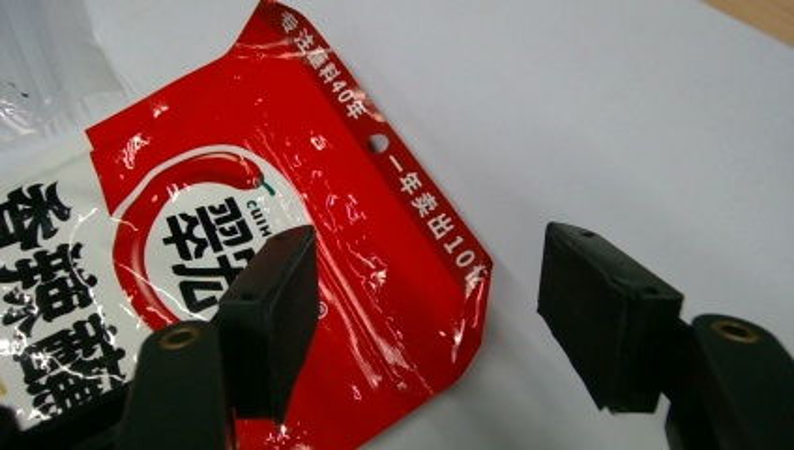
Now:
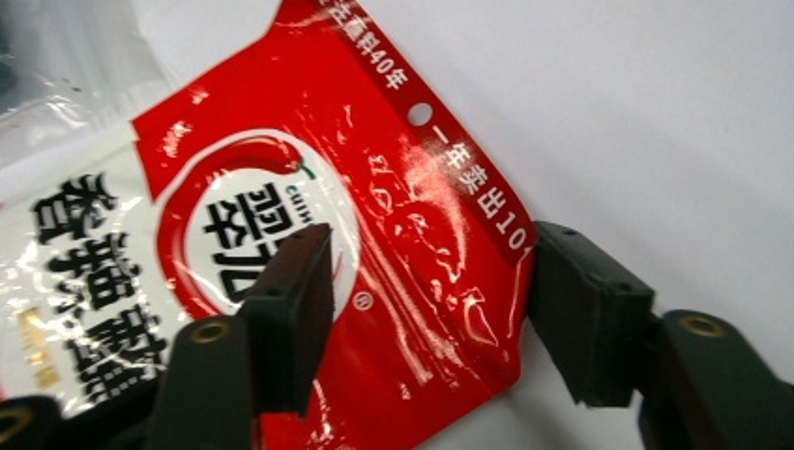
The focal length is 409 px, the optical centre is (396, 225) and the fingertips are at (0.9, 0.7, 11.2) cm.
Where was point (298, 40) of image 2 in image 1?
[261, 62]
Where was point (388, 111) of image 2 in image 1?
[348, 138]
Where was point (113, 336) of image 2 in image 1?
[65, 347]
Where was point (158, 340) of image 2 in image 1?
[116, 349]
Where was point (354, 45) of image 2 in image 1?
[317, 73]
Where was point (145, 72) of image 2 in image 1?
[101, 82]
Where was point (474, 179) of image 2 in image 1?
[425, 204]
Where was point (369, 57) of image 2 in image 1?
[331, 86]
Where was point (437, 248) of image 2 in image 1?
[388, 263]
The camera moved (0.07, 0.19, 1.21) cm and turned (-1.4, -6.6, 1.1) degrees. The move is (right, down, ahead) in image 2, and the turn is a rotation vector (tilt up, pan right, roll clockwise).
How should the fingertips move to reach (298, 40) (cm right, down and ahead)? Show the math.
Match in image 1: (261, 62)
Lens distortion: small
Corrected for the turn = (261, 62) rotated by (1.4, 6.6, -1.1) degrees = (307, 58)
Parallax in y = 58 - 40 = 18 px
Pixels from centre = 58 - 225 = -167 px
Depth = (focal length · move down - pixels from centre · move ahead) / parallax = (409 · 0.19 - (-167) · 1.21) / 18 = (77.71 - (-202.07)) / 18 = 279.78 / 18 = 15.5 cm
Right of the camera = (x - centre x) · depth / focal length = (298 - 396) · 15.5 / 409 = -3.7 cm
Down from the camera = (y - centre y) · depth / focal length = (40 - 225) · 15.5 / 409 = -7.0 cm
From the fingertips = (right, down, depth) - fingertips = (-3.7, -7.0, 15.5) - (0.9, 0.7, 11.2) = (-4.6, -7.7, 4.3) cm
Between the fingers? no
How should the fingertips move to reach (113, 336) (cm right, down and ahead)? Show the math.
Match in image 1: (65, 347)
Lens distortion: small
Corrected for the turn = (65, 347) rotated by (1.4, 6.6, -1.1) degrees = (140, 332)
Parallax in x = 140 - 113 = 27 px
Pixels from centre = 140 - 396 = -256 px
Depth = (focal length · move right - pixels from centre · move ahead) / parallax = (409 · 0.07 - (-256) · 1.21) / 27 = (28.63 - (-309.76)) / 27 = 338.39 / 27 = 12.5 cm
Right of the camera = (x - centre x) · depth / focal length = (113 - 396) · 12.5 / 409 = -8.6 cm
Down from the camera = (y - centre y) · depth / focal length = (336 - 225) · 12.5 / 409 = 3.4 cm
From the fingertips = (right, down, depth) - fingertips = (-8.6, 3.4, 12.5) - (0.9, 0.7, 11.2) = (-9.5, 2.7, 1.3) cm
Between the fingers? no
